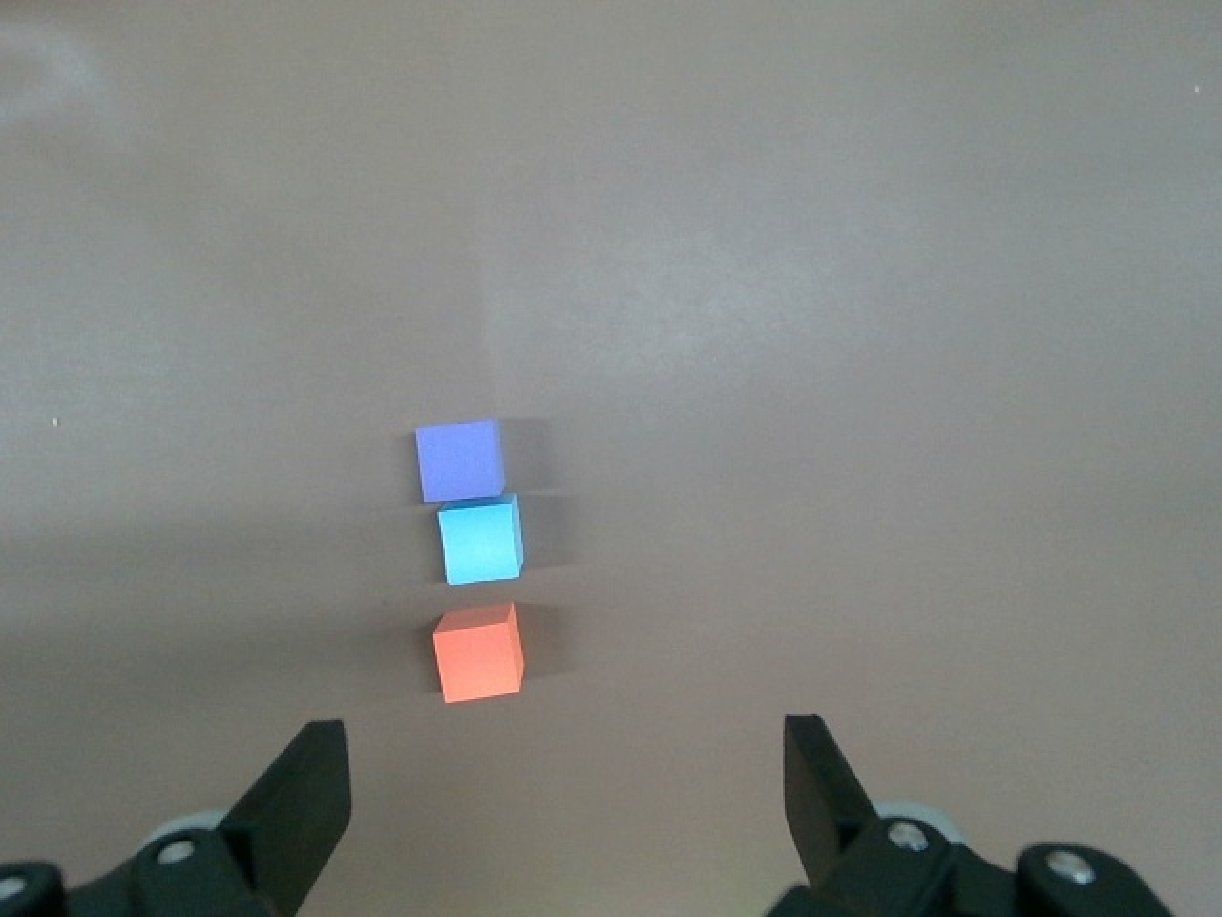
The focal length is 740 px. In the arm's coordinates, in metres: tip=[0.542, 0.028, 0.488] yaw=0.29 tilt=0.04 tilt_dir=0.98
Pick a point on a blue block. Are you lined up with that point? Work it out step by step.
Blue block: at (480, 539)
Going straight down, the gripper lands at: (581, 479)
Gap right in the image ~ -0.081 m
Gap up in the image ~ -0.040 m
Image right, in the arm's axes = (cos(yaw), sin(yaw)) = (cos(0.29), sin(0.29)) = (0.958, 0.286)
Image up, in the arm's axes = (-sin(yaw), cos(yaw)) = (-0.286, 0.958)
Move = gap right * image right + gap up * image up = -0.081 * (0.958, 0.286) + (-0.040) * (-0.286, 0.958) = (-0.066, -0.061) m
Target = tip + move = (0.542, 0.028) + (-0.066, -0.061) = (0.476, -0.033) m
Distance to move = sqrt((-0.066)**2 + (-0.061)**2) = 0.090 m
Lined up (within 0.02 m)? 0.090 >= 0.02, so no
